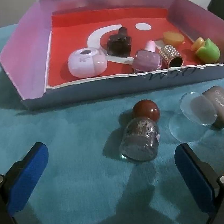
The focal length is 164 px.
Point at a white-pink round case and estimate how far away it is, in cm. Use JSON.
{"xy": [87, 62], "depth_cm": 17.4}
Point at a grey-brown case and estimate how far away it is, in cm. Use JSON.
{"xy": [221, 106], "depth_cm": 15.0}
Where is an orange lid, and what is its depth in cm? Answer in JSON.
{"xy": [173, 38], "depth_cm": 24.6}
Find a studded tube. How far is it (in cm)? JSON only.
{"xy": [171, 56], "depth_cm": 20.0}
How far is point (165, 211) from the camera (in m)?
0.101
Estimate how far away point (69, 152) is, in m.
0.135
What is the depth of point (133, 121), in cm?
13.2
